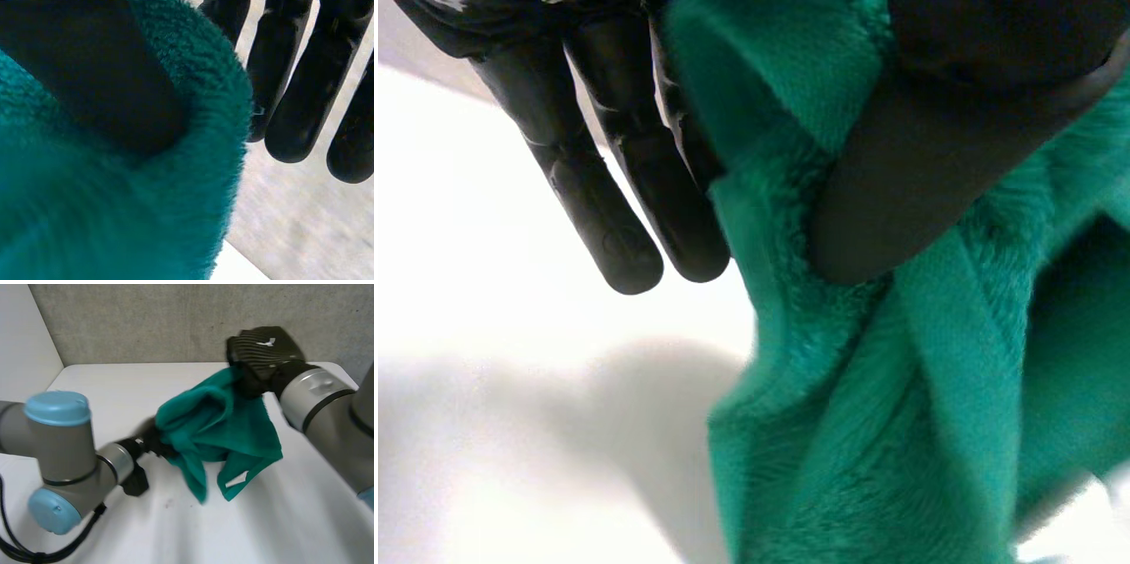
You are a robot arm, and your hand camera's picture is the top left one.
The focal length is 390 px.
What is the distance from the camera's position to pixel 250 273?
68.5 cm

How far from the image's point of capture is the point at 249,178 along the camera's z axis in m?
0.751

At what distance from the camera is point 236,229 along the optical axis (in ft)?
2.483

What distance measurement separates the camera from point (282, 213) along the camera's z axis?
0.705 m

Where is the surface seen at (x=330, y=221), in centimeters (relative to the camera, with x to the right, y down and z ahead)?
(25.3, 14.3, 65.1)

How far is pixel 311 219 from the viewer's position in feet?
2.200

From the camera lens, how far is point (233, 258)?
2.320ft

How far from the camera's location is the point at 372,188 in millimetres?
616

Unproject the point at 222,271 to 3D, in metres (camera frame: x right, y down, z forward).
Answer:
(0.060, 0.223, 0.639)

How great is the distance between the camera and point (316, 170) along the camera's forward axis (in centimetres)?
67.6

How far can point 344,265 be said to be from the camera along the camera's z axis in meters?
0.628

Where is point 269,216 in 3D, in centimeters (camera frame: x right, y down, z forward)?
(15.7, 14.6, 71.9)
